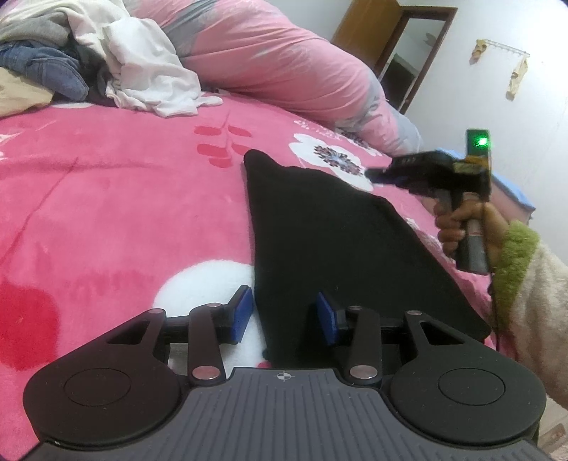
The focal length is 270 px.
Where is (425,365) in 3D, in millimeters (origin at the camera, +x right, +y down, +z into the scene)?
(38, 36, 60)

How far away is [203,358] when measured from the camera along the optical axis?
67mm

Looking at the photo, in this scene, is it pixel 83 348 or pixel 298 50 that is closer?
pixel 83 348

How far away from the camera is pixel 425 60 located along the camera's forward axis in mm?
1746

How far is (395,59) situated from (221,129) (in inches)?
110.84

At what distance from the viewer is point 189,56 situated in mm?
521

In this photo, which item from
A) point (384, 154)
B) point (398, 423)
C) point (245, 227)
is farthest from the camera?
point (384, 154)

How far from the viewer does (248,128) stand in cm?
48.9

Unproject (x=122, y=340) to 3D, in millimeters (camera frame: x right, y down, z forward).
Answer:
(-56, 36, 74)

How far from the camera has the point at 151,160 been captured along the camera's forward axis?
0.800 feet

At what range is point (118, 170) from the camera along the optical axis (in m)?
0.20

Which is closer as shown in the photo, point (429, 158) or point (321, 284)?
point (321, 284)

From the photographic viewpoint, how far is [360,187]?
481mm

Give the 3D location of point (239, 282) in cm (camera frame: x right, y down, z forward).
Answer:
(-2.9, 3.0, 16.7)

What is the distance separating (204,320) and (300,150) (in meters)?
0.46

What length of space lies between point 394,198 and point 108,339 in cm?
55.7

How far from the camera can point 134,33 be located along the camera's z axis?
32.9cm

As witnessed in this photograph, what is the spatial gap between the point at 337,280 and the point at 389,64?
306.2 centimetres

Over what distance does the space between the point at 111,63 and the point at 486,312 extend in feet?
2.26

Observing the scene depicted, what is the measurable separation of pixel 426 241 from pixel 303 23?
2535 mm

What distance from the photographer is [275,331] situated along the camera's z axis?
0.451ft

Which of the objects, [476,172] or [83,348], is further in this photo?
[476,172]

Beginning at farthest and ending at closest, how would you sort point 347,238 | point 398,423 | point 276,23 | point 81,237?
point 276,23, point 347,238, point 81,237, point 398,423
